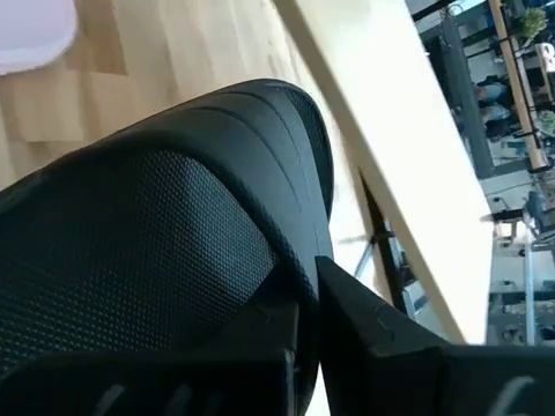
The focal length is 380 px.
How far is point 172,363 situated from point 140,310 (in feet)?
0.25

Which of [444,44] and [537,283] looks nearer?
[444,44]

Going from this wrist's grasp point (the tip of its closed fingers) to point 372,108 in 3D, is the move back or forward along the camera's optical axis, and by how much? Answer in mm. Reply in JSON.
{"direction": "forward", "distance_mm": 123}

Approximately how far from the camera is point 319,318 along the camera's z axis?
0.276 ft

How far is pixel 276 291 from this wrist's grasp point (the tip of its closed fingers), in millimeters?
30

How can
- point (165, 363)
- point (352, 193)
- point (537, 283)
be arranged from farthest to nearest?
point (537, 283) → point (352, 193) → point (165, 363)

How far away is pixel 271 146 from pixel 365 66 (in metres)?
0.16

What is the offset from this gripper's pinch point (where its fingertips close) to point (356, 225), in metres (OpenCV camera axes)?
(0.095, 0.005, 0.388)

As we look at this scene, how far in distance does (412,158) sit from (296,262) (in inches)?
8.22

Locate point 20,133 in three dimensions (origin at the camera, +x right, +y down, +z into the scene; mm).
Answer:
(-150, -44, 215)

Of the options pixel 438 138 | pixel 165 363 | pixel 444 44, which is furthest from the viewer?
pixel 444 44

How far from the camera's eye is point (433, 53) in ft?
9.46

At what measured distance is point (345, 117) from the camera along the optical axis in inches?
8.33

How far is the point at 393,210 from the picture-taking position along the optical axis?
23.3 centimetres

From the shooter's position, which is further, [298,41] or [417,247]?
[417,247]

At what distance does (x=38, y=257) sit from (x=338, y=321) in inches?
2.92

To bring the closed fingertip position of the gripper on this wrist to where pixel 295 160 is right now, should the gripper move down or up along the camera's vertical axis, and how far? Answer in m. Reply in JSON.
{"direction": "up", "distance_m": 0.035}

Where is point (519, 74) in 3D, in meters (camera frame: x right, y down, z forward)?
(1.858, -1.026, 2.877)

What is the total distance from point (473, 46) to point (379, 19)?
3.39 metres

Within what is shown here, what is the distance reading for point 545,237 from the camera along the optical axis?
393.7 centimetres

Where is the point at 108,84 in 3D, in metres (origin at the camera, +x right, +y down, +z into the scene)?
(-0.121, -0.088, 0.264)

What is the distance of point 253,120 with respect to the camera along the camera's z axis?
0.12 meters

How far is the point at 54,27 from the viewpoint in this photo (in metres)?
0.21

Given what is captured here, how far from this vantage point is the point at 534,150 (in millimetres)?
2945

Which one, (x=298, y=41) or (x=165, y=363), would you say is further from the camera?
(x=298, y=41)

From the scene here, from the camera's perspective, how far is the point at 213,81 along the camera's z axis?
1.137 ft

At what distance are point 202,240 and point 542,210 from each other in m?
4.68
